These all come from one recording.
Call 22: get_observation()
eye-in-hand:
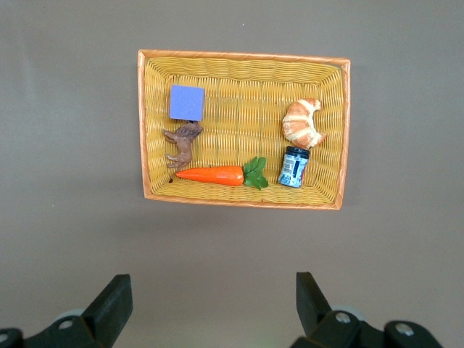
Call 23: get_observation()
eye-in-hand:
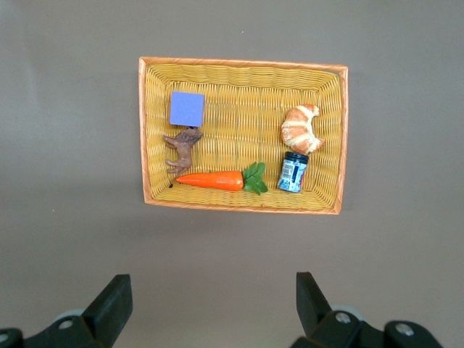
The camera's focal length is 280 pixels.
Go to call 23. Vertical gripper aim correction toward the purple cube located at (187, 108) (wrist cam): Up.
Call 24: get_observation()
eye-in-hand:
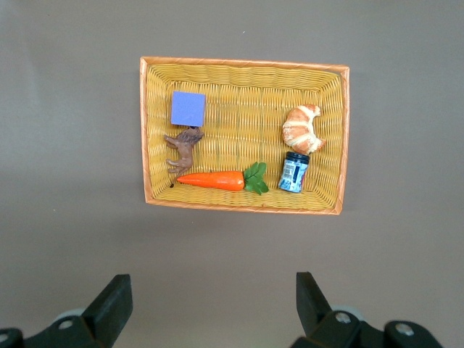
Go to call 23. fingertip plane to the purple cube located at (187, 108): 38.9 cm.
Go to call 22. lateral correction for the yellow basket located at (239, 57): Right.
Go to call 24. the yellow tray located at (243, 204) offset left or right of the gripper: Right 3.5 cm.
